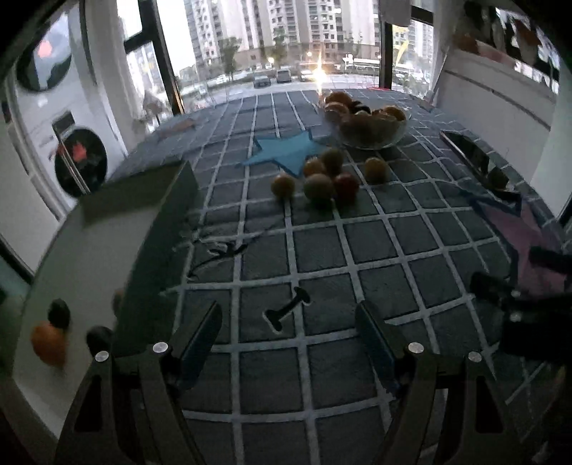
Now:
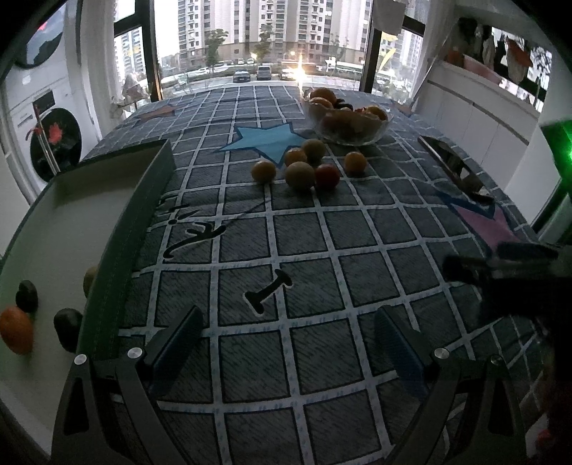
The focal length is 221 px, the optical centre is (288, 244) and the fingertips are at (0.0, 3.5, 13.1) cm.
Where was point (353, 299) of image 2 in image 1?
[370, 315]
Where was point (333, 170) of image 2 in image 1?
[351, 180]
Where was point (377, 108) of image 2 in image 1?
[394, 108]
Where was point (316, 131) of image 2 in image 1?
[335, 137]
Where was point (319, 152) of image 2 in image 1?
[338, 160]
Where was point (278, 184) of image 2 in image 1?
[298, 197]
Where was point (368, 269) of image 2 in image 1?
[387, 283]
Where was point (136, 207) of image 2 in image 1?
[160, 228]
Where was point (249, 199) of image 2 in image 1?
[270, 215]
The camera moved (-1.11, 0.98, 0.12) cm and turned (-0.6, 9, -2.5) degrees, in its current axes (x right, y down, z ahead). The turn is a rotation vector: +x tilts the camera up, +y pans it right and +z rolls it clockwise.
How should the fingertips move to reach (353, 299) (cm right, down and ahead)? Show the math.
Match in image 1: (370, 315)
Lens distortion: too large to triangulate
Depth by eye: about 12.7 cm
Right of the camera: about 3.9 cm
Down from the camera: about 3.3 cm
Offset = (right, down, depth) - fingertips = (3.9, 3.3, 12.7) - (0.0, 3.5, 13.1) = (3.9, -0.2, -0.4) cm
Would closing now pinch that exact spot? maybe
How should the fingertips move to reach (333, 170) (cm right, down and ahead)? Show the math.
Match in image 1: (351, 180)
Lens distortion: too large to triangulate
Depth by eye: about 18.2 cm
Right of the camera: about 3.9 cm
Down from the camera: about -6.4 cm
Offset = (right, down, depth) - fingertips = (3.9, -6.4, 18.2) - (0.0, 3.5, 13.1) = (3.9, -9.9, 5.1) cm
Would closing now pinch that exact spot? no
